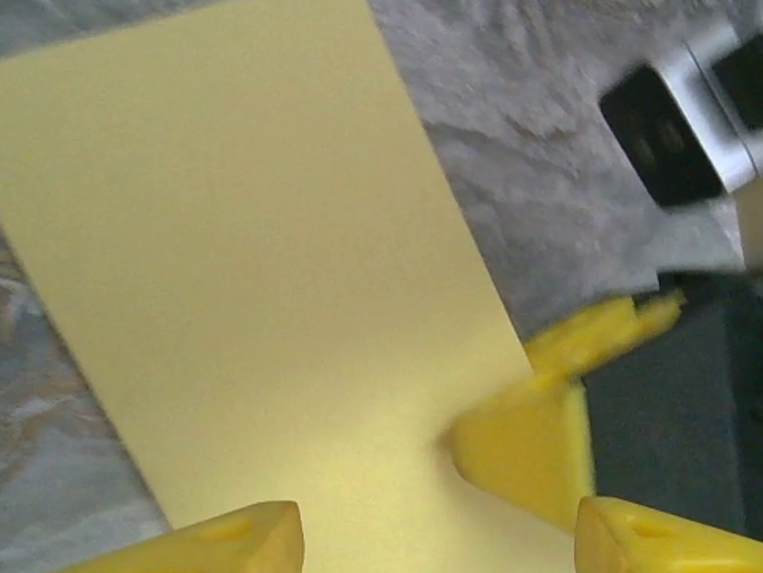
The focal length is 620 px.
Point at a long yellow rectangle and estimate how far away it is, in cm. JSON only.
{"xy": [247, 269], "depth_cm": 15.4}
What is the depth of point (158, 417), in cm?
14.5
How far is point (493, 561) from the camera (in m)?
0.172
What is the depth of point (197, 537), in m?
0.077
